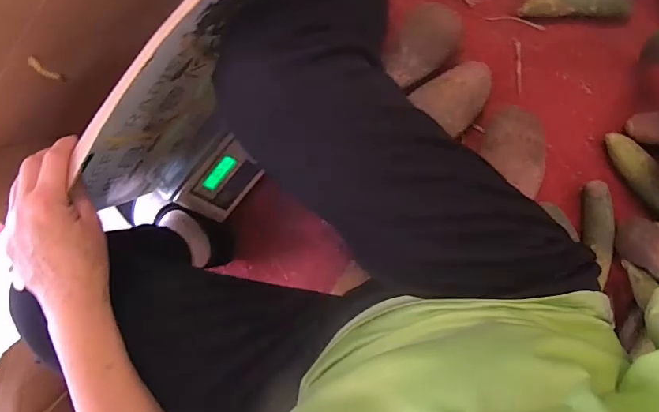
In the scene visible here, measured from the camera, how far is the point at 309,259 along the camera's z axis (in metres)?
0.784

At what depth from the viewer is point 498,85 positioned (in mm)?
688

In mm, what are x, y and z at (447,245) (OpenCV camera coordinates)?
(88, 30, 355)

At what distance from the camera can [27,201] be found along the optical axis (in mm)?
275

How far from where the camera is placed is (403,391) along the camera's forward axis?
0.930ft

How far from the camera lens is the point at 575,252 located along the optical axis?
373 mm

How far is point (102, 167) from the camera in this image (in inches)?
17.16

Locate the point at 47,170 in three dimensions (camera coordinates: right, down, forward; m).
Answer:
(-0.195, -0.019, 0.292)

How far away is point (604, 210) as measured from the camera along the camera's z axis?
2.120 ft

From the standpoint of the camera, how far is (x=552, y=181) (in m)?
0.694

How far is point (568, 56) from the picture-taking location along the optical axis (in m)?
0.651
